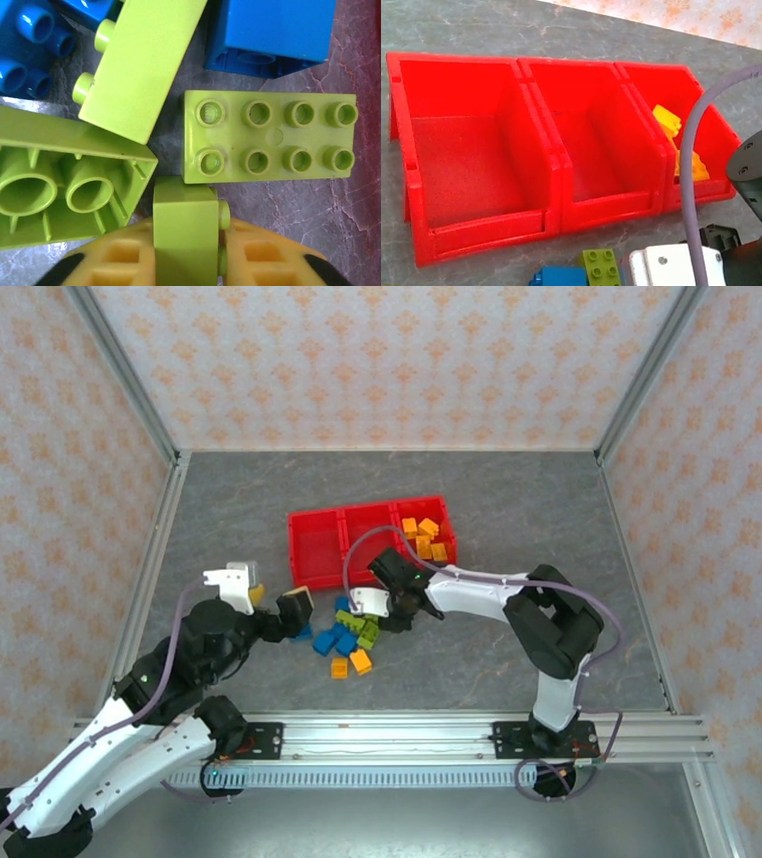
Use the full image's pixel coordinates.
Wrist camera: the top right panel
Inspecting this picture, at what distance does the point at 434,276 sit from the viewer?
32.5 cm

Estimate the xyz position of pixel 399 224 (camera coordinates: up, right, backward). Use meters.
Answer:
(-0.069, -0.146, -0.344)

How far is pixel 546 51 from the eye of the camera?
573 mm

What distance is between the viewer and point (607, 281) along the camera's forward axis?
352 millimetres

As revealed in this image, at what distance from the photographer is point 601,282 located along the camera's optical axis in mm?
349

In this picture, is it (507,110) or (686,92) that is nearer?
(507,110)

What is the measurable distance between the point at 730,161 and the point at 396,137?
1.014 feet

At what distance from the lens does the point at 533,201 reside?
0.38m

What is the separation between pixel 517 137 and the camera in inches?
15.81

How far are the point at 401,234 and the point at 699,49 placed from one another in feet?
2.03

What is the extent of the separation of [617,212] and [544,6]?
0.40m

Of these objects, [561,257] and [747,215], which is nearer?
[561,257]

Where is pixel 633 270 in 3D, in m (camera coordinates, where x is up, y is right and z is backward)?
(-0.083, 0.041, -0.254)

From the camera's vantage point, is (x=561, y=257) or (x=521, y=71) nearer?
(x=561, y=257)

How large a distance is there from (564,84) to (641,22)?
38.1 centimetres

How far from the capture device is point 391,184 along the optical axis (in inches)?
14.35

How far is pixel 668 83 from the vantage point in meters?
0.52
